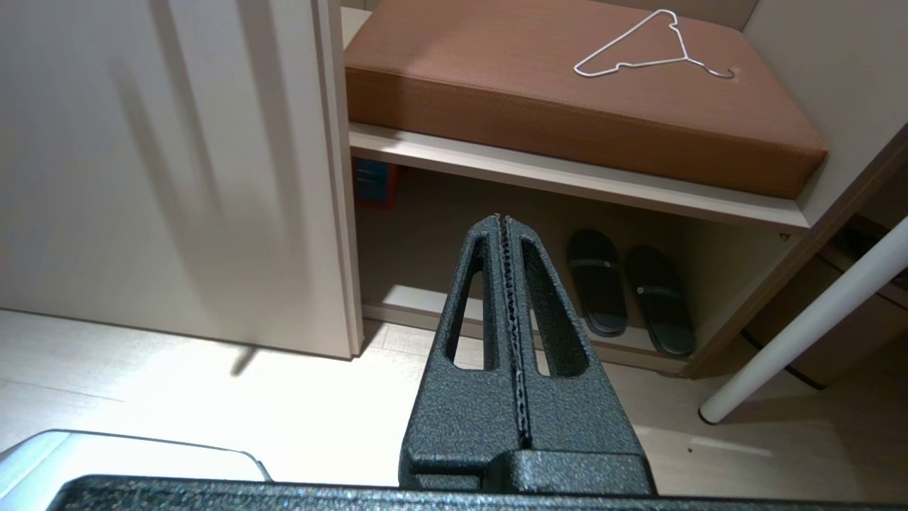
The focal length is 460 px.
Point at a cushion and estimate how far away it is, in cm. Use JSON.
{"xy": [497, 79], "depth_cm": 62.2}
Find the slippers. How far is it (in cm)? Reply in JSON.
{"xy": [662, 301], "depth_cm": 91.5}
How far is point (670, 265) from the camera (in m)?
0.980
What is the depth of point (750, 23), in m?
0.888
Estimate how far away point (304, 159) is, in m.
0.550
